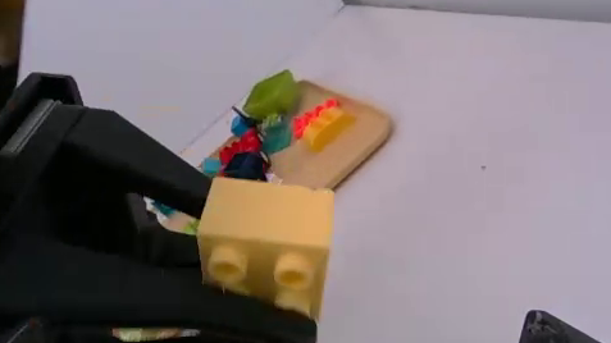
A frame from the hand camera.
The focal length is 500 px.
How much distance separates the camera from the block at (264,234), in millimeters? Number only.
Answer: 120
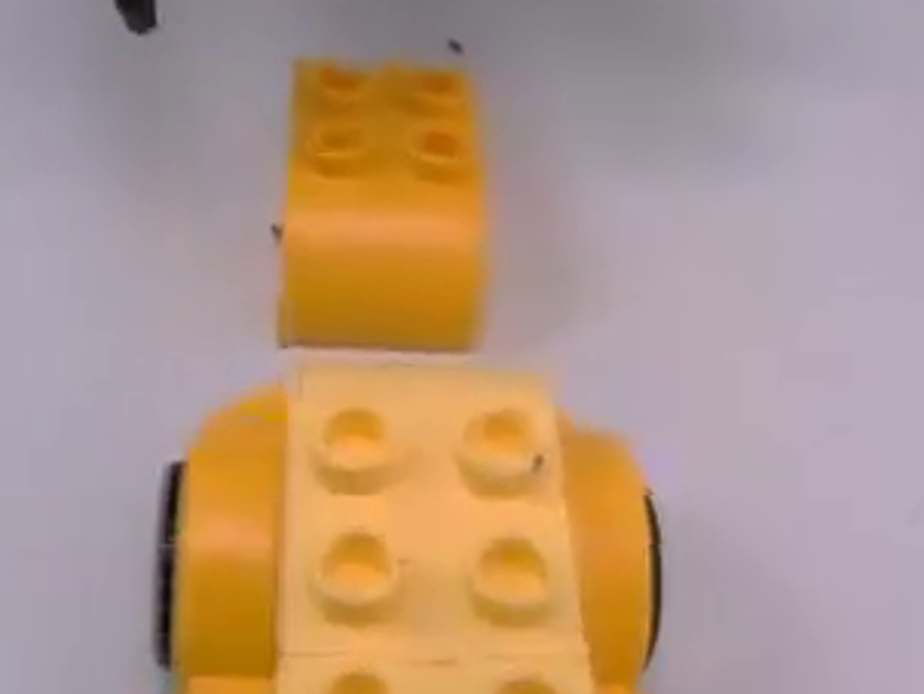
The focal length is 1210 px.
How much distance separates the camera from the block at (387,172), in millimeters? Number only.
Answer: 190
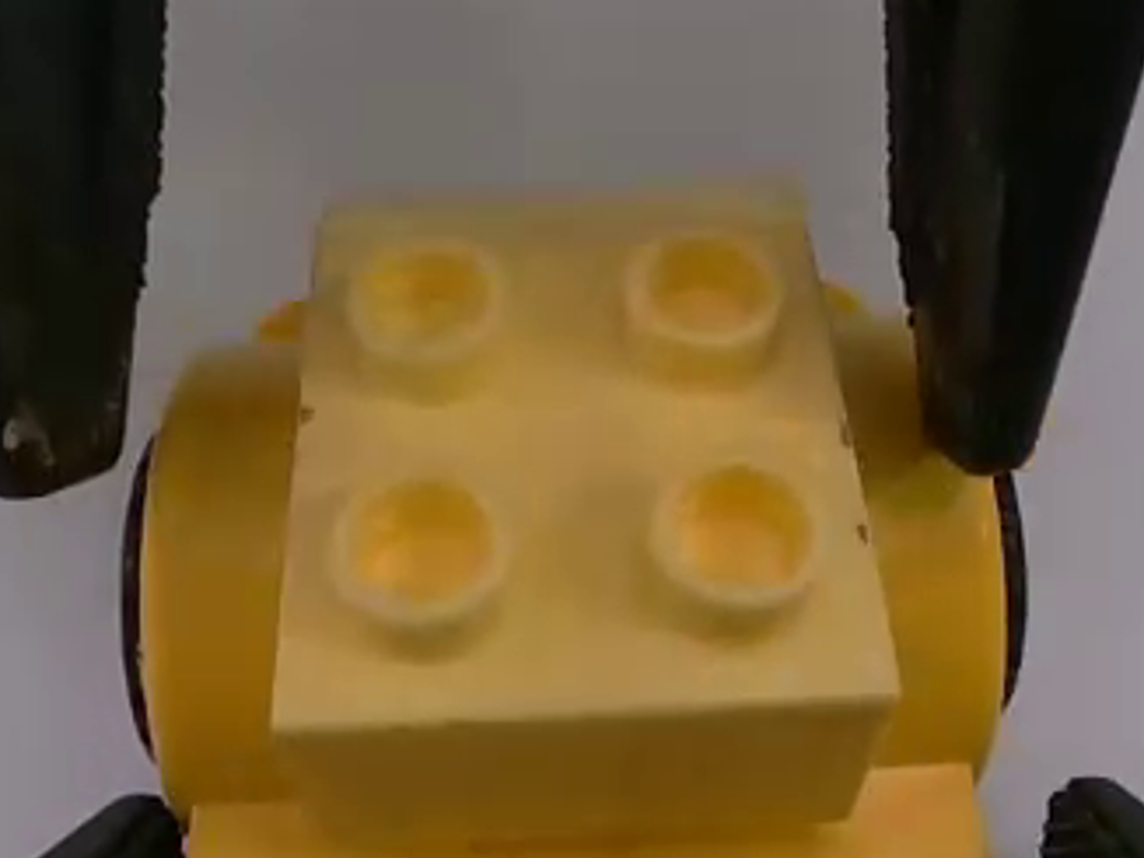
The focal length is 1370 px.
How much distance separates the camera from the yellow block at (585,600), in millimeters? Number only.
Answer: 71
